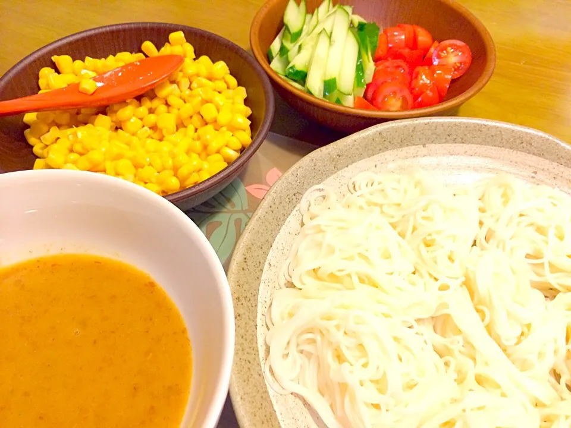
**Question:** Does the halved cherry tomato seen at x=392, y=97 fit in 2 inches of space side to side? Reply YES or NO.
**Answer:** YES.

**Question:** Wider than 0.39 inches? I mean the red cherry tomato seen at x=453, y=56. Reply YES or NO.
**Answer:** YES.

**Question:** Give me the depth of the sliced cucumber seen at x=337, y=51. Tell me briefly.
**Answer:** Around 16 inches.

